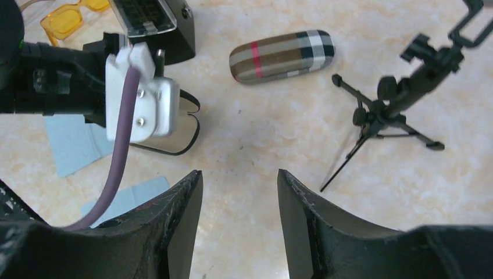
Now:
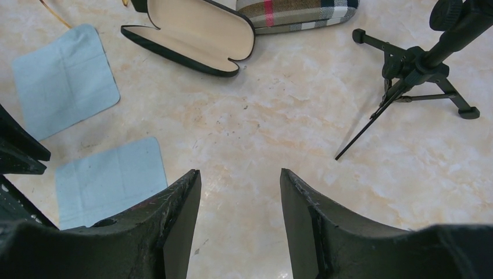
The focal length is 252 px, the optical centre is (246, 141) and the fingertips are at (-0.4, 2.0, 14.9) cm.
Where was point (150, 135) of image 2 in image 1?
[160, 175]
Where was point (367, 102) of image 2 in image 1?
[347, 139]
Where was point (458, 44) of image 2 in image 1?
[403, 107]
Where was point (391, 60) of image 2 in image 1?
[358, 111]
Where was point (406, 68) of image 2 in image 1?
[371, 117]
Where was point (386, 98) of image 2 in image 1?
[362, 136]
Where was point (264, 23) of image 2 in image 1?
[254, 75]
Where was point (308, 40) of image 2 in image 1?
[294, 85]
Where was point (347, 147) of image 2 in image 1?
[330, 179]
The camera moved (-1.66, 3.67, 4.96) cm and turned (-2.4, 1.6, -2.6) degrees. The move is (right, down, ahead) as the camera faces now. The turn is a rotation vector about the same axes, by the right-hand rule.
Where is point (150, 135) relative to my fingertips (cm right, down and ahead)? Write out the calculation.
Match in image 1: (160, 175)
Lens distortion: small
Corrected for the turn = (160, 175) rotated by (2.4, -1.6, 2.6) degrees = (151, 160)
Disparity in y = 160 - 135 = 25 px
Pixels from centre = 160 - 141 = 19 px
Depth = (focal length · move down - pixels from centre · move ahead) / disparity = (252 · 3.67 - 19 · 4.96) / 25 = (924.84 - 94.24) / 25 = 830.6 / 25 = 33.2 cm
Right of the camera ≈ -12.8 cm
Down from the camera ≈ -0.7 cm
From the fingertips = (right, down, depth) - fingertips = (-12.8, -0.7, 33.2) - (-0.4, 2.0, 14.9) = (-12.4, -2.7, 18.3) cm
Would closing now pinch that exact spot? no
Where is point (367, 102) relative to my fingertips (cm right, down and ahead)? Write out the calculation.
Match in image 1: (347, 139)
Lens distortion: small
Corrected for the turn = (347, 139) rotated by (2.4, -1.6, 2.6) degrees = (339, 133)
Disparity in y = 133 - 102 = 31 px
Pixels from centre = 133 - 141 = -8 px
Depth = (focal length · move down - pixels from centre · move ahead) / disparity = (252 · 3.67 - (-8) · 4.96) / 31 = (924.84 - (-39.68)) / 31 = 964.52 / 31 = 31.1 cm
Right of the camera = (x - centre x) · depth / focal length = (367 - 246) · 31.1 / 252 = 14.9 cm
Down from the camera = (y - centre y) · depth / focal length = (102 - 141) · 31.1 / 252 = -4.8 cm
From the fingertips = (right, down, depth) - fingertips = (14.9, -4.8, 31.1) - (-0.4, 2.0, 14.9) = (15.3, -6.8, 16.2) cm
Would closing now pinch that exact spot? no
